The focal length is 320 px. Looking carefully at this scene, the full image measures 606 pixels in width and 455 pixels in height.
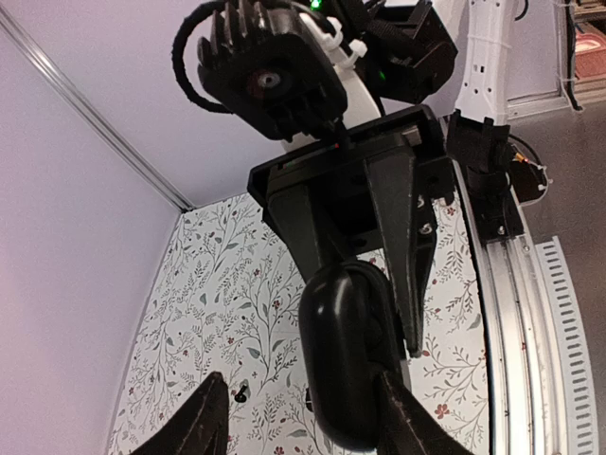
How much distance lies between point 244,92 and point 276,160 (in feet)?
0.226

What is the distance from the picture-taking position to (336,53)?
11.5 centimetres

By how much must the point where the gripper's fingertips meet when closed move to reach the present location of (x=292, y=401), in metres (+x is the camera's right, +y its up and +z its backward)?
(-0.012, -0.203, -0.321)

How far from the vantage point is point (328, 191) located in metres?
0.147

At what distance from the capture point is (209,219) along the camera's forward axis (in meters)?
0.786

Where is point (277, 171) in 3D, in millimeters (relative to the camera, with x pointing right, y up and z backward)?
(-11, 26, -157)

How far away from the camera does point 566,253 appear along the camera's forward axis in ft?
1.104

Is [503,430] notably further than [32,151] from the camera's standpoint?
No

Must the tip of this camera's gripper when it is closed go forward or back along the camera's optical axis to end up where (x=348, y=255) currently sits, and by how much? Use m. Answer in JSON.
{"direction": "forward", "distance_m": 0.077}

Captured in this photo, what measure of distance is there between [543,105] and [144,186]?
0.975 metres

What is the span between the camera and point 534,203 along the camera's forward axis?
40.2cm

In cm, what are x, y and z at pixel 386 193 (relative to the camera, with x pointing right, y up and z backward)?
(3.3, 1.1, -12.2)

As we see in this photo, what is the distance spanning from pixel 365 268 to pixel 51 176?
745mm

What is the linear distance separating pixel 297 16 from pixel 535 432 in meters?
0.426

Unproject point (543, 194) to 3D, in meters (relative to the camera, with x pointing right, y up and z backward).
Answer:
(0.374, 0.044, -0.399)

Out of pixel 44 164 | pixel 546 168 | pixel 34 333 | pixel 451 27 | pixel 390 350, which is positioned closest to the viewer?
pixel 390 350

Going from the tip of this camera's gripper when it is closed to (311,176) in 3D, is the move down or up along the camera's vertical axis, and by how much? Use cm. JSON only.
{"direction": "up", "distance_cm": 7.2}

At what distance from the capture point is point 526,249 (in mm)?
371

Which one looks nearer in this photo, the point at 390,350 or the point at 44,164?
the point at 390,350

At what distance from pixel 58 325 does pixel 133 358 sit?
18.9 cm

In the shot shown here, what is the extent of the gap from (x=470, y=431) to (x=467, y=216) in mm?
312

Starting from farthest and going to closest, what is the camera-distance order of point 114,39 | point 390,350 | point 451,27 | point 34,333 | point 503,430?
point 114,39, point 34,333, point 503,430, point 451,27, point 390,350

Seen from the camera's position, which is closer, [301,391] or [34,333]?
[301,391]

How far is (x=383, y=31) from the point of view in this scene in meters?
0.189

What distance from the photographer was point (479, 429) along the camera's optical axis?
27.9cm

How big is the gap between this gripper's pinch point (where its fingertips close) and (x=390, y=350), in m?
0.031

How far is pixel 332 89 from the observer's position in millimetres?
102
